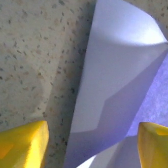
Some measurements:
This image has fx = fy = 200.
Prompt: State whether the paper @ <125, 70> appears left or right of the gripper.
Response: right

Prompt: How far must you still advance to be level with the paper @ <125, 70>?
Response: 66 millimeters

